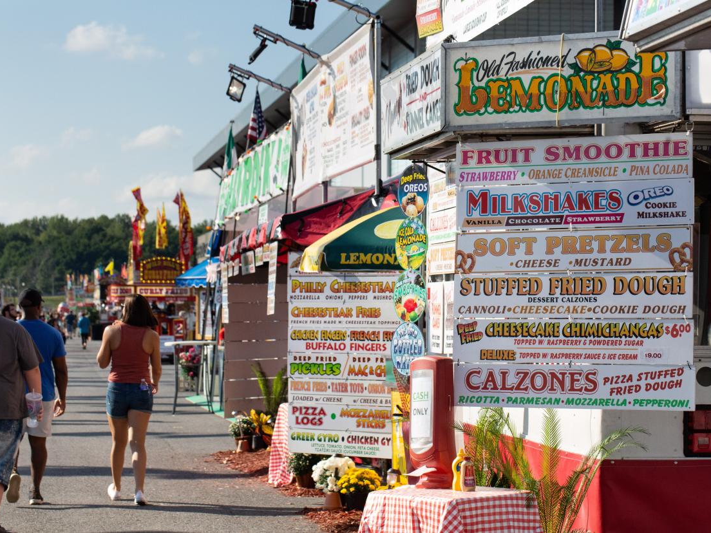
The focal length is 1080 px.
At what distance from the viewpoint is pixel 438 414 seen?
22.5ft

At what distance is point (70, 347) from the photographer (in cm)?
5699

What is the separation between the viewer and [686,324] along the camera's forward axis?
20.3ft

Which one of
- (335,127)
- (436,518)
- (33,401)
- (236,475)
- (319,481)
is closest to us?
(436,518)

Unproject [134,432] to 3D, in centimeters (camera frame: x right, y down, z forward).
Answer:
(-197, 148, 962)

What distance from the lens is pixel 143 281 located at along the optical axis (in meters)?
52.4

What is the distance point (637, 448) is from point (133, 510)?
4.73m

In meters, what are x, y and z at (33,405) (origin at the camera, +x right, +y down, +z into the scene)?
(-2.37, 1.03, 7.93)

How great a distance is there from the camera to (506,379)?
253 inches

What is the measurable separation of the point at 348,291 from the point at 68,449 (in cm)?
572

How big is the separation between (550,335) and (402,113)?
6.62 feet

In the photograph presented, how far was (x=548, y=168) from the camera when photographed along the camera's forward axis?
6374mm

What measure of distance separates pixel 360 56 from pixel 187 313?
30.4 meters

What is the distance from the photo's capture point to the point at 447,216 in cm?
894

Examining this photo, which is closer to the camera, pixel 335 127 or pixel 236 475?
pixel 236 475

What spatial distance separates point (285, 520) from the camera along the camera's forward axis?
8901 mm

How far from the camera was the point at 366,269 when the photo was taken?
401 inches

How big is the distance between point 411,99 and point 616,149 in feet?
5.12

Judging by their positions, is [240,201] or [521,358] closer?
[521,358]

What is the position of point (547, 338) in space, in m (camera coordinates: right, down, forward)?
(1.13, 0.42, 6.36)

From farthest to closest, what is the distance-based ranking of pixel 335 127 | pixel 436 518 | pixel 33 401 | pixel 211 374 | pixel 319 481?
pixel 211 374, pixel 335 127, pixel 319 481, pixel 33 401, pixel 436 518

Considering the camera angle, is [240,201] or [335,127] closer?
[335,127]

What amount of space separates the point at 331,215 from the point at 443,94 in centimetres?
559
